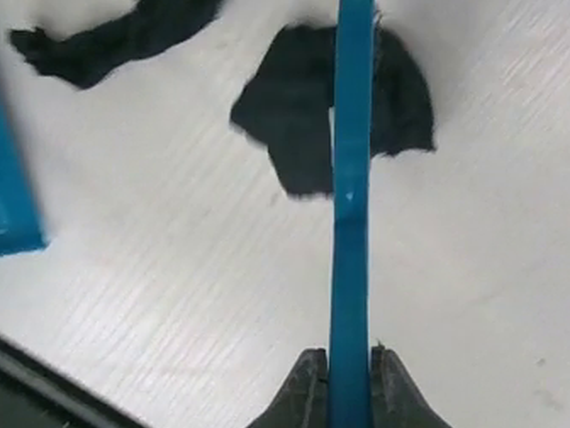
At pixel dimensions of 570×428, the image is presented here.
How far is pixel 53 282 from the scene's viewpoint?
392 mm

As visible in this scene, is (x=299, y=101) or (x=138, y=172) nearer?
(x=299, y=101)

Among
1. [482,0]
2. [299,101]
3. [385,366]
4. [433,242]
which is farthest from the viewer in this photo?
[433,242]

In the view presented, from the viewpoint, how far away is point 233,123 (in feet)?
1.088

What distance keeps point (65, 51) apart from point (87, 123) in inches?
1.28

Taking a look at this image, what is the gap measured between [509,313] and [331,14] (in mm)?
162

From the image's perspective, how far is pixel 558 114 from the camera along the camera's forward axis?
0.984ft

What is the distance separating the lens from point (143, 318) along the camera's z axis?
391 millimetres

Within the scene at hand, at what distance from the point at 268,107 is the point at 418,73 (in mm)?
65

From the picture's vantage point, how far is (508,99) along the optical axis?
302 mm

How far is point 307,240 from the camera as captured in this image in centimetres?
35.0

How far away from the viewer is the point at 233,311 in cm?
37.8

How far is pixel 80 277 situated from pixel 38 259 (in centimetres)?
2.3

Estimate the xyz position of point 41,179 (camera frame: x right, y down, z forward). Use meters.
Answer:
(-0.117, -0.016, 0.366)

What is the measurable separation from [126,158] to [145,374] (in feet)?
0.417

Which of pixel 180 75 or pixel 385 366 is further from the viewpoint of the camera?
pixel 180 75

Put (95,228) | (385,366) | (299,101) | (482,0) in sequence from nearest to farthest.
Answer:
(385,366), (482,0), (299,101), (95,228)

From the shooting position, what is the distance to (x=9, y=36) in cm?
33.6

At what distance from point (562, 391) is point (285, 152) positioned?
0.187 m

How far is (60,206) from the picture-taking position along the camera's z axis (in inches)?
14.57

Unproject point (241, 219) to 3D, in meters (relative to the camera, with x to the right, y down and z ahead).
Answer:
(-0.021, 0.003, 0.353)

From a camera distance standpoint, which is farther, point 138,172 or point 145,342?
point 145,342

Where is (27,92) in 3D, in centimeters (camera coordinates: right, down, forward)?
(-11.5, -5.4, 34.7)
